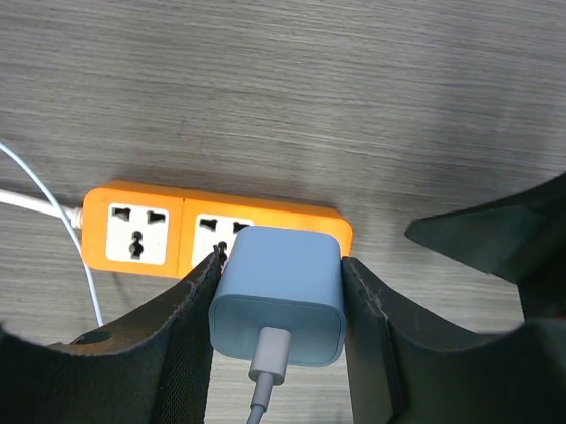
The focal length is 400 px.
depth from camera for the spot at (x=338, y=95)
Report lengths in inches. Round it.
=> ~10 inches
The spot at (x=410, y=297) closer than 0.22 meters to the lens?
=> no
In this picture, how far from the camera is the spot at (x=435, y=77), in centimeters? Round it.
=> ~26 centimeters
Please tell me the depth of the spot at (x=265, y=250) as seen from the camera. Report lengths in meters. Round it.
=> ~0.13 meters
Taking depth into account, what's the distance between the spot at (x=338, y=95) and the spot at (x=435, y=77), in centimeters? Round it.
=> ~7 centimeters
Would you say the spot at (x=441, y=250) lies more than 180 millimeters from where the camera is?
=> yes
